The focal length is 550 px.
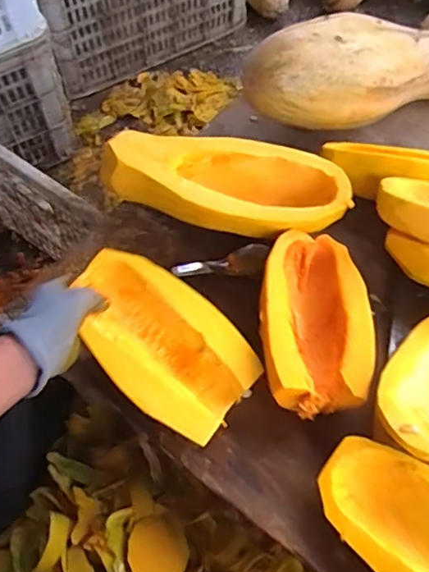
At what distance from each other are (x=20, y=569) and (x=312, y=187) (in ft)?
1.876

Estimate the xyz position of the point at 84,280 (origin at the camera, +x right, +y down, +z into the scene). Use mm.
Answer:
(-136, -6, 575)

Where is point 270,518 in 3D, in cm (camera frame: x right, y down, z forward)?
(5.3, 22.3, 53.5)

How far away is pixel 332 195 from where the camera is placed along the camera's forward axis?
636 millimetres

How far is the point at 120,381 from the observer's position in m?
0.549

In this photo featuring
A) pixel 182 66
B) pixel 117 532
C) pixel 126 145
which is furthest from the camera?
pixel 182 66

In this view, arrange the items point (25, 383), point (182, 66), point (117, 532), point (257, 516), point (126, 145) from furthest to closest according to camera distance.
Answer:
point (182, 66) > point (126, 145) > point (117, 532) > point (257, 516) > point (25, 383)

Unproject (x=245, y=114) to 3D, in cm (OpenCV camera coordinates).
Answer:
(4.7, -25.7, 82.7)

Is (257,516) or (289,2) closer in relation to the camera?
(257,516)

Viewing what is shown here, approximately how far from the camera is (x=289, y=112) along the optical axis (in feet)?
2.339

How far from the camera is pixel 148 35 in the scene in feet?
4.310

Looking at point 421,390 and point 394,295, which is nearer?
point 421,390

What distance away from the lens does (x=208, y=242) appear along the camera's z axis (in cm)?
70.4

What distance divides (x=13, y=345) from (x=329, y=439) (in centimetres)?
31.6

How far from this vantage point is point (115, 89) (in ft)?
4.434

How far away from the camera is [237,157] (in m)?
0.680

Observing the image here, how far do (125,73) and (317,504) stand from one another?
1153 mm

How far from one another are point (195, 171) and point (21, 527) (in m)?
0.499

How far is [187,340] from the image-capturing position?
0.577 meters

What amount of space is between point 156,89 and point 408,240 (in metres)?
0.903

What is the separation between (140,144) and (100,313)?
24.0 cm

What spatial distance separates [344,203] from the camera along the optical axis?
0.627 metres
